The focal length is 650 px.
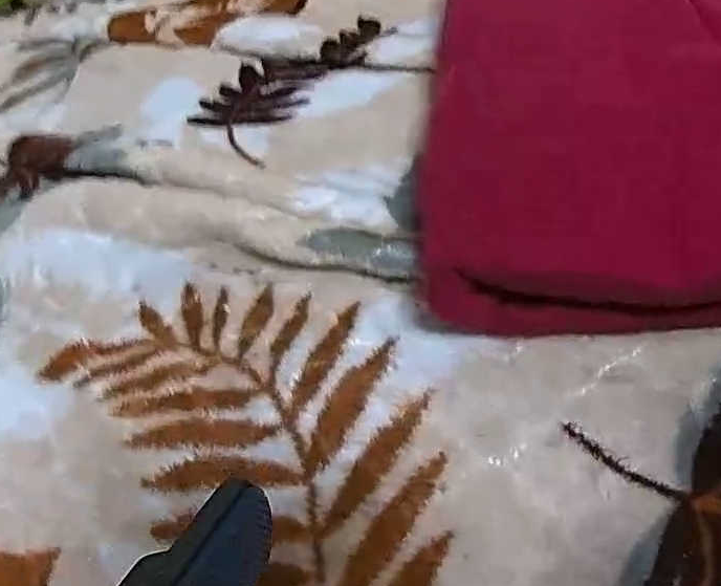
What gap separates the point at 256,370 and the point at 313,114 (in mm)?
163

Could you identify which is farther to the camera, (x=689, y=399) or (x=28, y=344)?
(x=28, y=344)

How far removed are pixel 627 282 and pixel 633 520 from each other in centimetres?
7.5

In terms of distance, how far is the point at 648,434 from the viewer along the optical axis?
18.3 cm

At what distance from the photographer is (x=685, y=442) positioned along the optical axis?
179 millimetres

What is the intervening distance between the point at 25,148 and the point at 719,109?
36.1 cm

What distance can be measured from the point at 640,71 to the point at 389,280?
5.36 inches

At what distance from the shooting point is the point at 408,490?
185 millimetres

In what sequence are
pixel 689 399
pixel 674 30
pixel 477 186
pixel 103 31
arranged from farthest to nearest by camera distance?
pixel 103 31, pixel 674 30, pixel 477 186, pixel 689 399

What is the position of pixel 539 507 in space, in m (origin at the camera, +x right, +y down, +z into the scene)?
(0.049, 0.062, 0.174)

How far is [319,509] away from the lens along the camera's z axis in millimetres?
185

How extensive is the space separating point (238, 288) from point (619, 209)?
0.14 meters

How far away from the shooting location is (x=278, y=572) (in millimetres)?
174

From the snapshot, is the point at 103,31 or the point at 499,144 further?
the point at 103,31

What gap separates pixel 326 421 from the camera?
20.4 centimetres

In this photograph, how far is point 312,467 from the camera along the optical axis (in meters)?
0.19

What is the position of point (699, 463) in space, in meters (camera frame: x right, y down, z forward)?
(0.102, 0.053, 0.173)

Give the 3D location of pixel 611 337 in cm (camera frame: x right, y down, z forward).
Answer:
(8.6, 1.5, 21.0)

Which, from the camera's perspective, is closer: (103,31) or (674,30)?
(674,30)

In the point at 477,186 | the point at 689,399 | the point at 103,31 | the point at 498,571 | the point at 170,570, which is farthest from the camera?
the point at 103,31

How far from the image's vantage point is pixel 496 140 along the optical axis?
9.36 inches

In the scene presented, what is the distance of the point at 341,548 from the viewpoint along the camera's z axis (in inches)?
6.92

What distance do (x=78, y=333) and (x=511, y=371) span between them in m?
0.17
